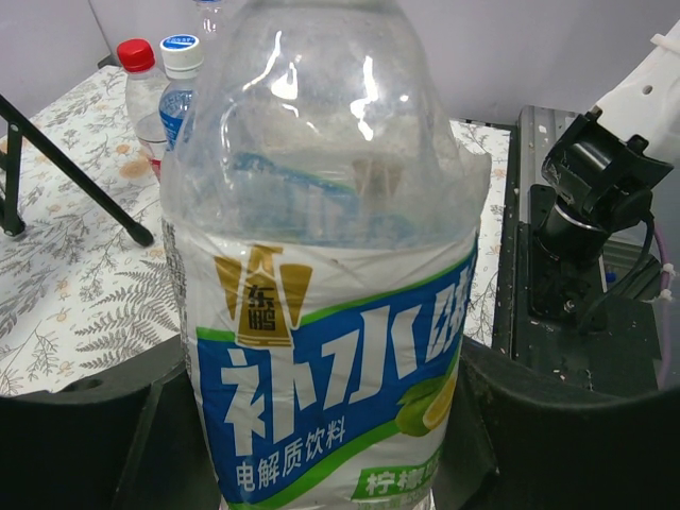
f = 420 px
Where along the depth axis is the red cap at x=135, y=53, counting from the camera?
(A) 25.9 cm
(B) 11.8 cm
(C) 38.3 cm
(D) 17.5 cm
Answer:
(C)
At what distance from the camera does the whitish cap at x=181, y=46 appear?
(A) 18.2 cm
(B) 52.2 cm
(C) 30.8 cm
(D) 88.4 cm
Answer:
(C)
Can you measure the whitish cap at x=181, y=46 to the point at x=257, y=245?
(A) 45.0 cm
(B) 30.3 cm
Answer:
(B)
Which lies at a shorter distance from the camera: the point at x=545, y=491 or the point at x=265, y=358?
(A) the point at x=545, y=491
(B) the point at x=265, y=358
Answer:
(A)
Depth of the point at x=257, y=245 from the viewer?
(A) 6.8 cm
(B) 4.7 cm
Answer:
(A)
